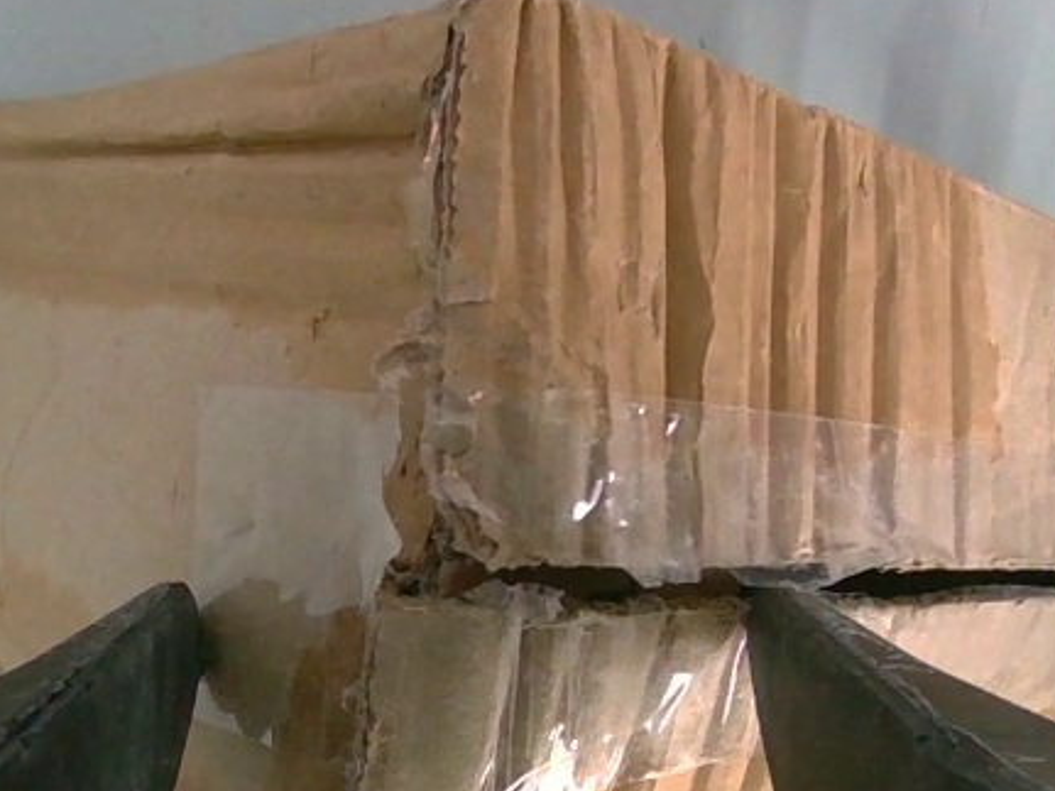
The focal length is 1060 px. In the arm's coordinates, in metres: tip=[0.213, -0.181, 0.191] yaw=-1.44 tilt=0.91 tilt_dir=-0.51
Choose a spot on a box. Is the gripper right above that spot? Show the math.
Box: at (471, 334)
Where the gripper would land: (472, 607)
Gap right in the image ≈ -0.019 m
Gap up in the image ≈ 0.040 m
Image right, in the arm's axes = (cos(yaw), sin(yaw)) = (cos(-1.44), sin(-1.44)) = (0.130, -0.991)
Image up, in the arm's axes = (-sin(yaw), cos(yaw)) = (0.991, 0.130)
Move = gap right × image right + gap up × image up = -0.019 × (0.130, -0.991) + 0.040 × (0.991, 0.130) = (0.037, 0.024) m
Goal = tip + move = (0.213, -0.181) + (0.037, 0.024) = (0.250, -0.157) m
Distance to move = √(0.037² + 0.024²) = 0.044 m
Lined up (within 0.02 m)? 0.044 ≥ 0.02, so no
